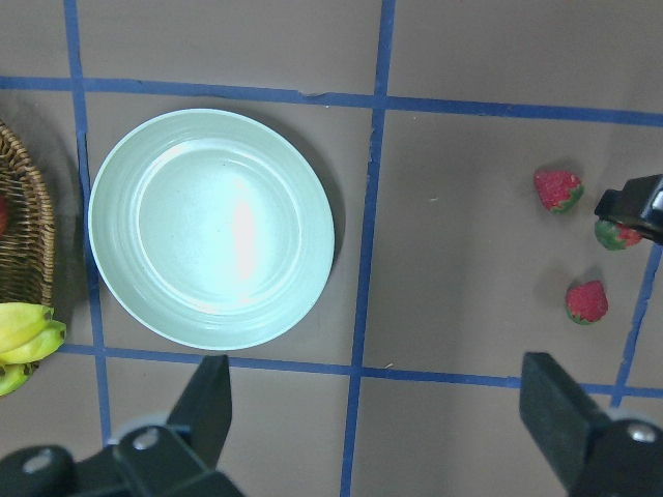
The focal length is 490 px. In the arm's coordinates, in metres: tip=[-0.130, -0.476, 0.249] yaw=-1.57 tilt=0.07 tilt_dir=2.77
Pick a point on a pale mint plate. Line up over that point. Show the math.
Pale mint plate: at (210, 225)
Where the gripper would land: (368, 213)
Error right in the picture ≈ -0.129 m
Error up in the picture ≈ -0.008 m
Picture right, in the arm's axes = (cos(yaw), sin(yaw)) = (cos(-1.57), sin(-1.57)) = (0.001, -1.000)
Picture up, in the arm's axes = (-sin(yaw), cos(yaw)) = (1.000, 0.001)
Move = error right * picture right + error up * picture up = -0.129 * (0.001, -1.000) + (-0.008) * (1.000, 0.001) = (-0.008, 0.129) m
New position = tip + move = (-0.130, -0.476) + (-0.008, 0.129) = (-0.138, -0.347) m
Distance to move = sqrt((-0.008)^2 + 0.129^2) = 0.129 m
Lined up to begin with (within 0.02 m)? 0.129 >= 0.02, so no
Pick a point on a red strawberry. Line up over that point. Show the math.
Red strawberry: at (560, 188)
Where the gripper would land: (368, 213)
Error right in the picture ≈ 0.142 m
Error up in the picture ≈ 0.023 m
Picture right, in the arm's axes = (cos(yaw), sin(yaw)) = (cos(-1.57), sin(-1.57)) = (0.001, -1.000)
Picture up, in the arm's axes = (-sin(yaw), cos(yaw)) = (1.000, 0.001)
Move = error right * picture right + error up * picture up = 0.142 * (0.001, -1.000) + 0.023 * (1.000, 0.001) = (0.023, -0.142) m
New position = tip + move = (-0.130, -0.476) + (0.023, -0.142) = (-0.107, -0.618) m
Distance to move = sqrt(0.023^2 + (-0.142)^2) = 0.144 m
Lined up to begin with (within 0.02 m)? 0.144 >= 0.02, so no
